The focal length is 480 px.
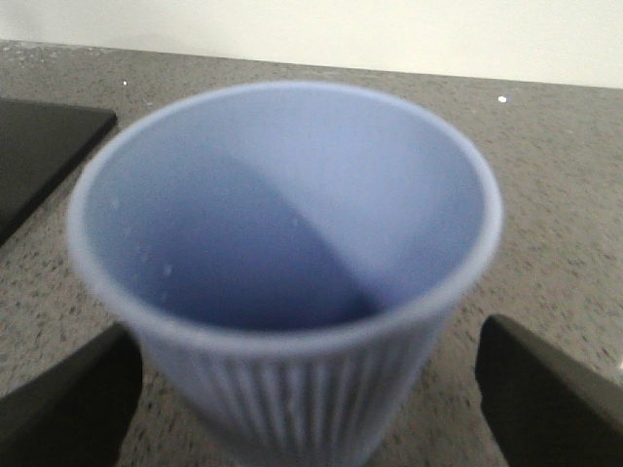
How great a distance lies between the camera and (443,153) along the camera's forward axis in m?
0.104

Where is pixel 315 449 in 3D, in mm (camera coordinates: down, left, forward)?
(47, 0, 100)

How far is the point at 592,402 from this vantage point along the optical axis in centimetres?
7.6

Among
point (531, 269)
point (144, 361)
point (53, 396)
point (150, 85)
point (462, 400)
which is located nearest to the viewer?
point (53, 396)

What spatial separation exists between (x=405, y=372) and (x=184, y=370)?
4.1 cm

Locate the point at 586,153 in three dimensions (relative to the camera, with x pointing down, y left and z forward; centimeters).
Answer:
(-4.0, -15.5, 27.4)

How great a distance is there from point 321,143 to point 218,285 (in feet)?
0.170

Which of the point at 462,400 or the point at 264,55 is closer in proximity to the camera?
the point at 462,400

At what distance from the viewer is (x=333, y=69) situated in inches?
13.85

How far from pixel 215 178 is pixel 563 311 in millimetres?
153

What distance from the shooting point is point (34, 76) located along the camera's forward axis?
350mm

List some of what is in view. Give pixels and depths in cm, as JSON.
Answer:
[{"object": "pale blue ribbed paper cup", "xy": [287, 244], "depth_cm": 14.7}]

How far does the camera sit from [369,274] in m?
0.141

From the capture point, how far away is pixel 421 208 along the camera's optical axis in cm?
11.3

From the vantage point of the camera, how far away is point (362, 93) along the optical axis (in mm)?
117

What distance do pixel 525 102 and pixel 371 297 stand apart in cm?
23.0

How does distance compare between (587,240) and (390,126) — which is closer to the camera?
(390,126)

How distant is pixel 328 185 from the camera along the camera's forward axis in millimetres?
134
